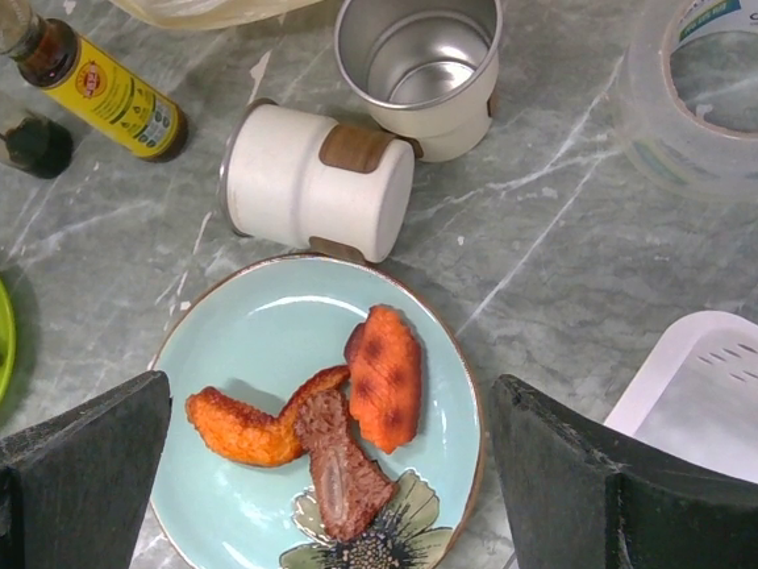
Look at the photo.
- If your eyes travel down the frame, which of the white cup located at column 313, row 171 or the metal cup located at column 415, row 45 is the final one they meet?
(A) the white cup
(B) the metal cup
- (A) the white cup
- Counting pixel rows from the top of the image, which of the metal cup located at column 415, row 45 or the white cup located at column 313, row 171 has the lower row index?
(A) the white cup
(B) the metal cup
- (B) the metal cup
